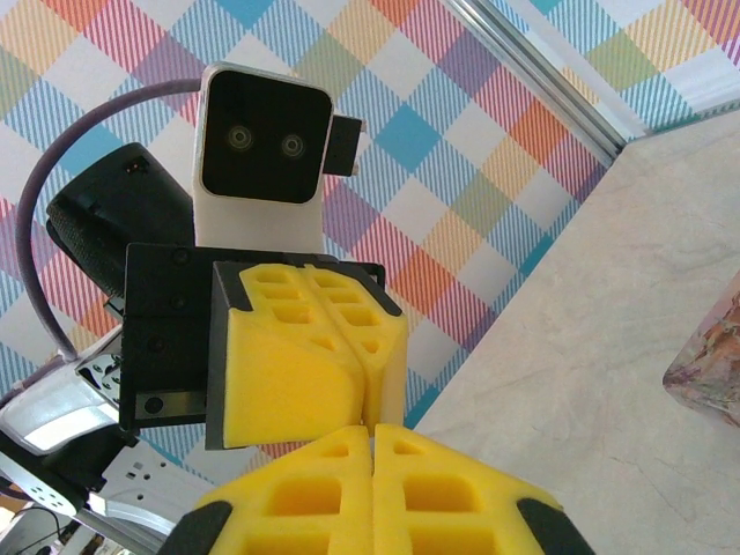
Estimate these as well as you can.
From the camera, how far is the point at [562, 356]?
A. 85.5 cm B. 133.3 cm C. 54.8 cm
C
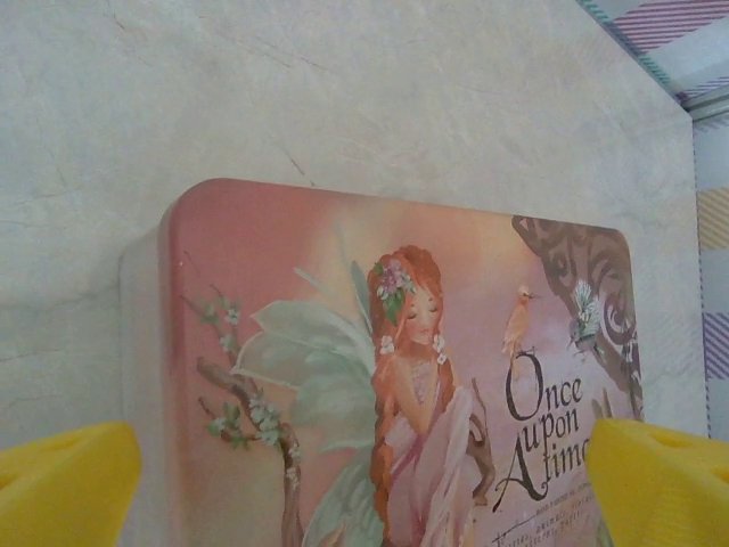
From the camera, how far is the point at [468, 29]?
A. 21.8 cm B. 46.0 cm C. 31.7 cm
C
